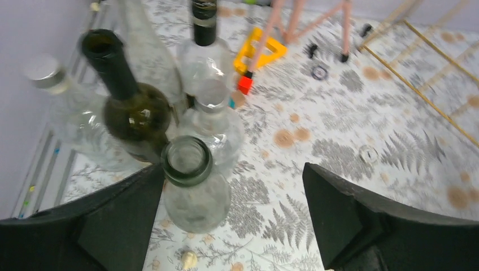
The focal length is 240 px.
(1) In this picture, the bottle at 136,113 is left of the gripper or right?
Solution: Left
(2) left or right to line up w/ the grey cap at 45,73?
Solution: Left
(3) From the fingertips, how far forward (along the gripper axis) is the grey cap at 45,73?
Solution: 4.4 inches
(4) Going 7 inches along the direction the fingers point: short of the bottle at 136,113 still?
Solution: No
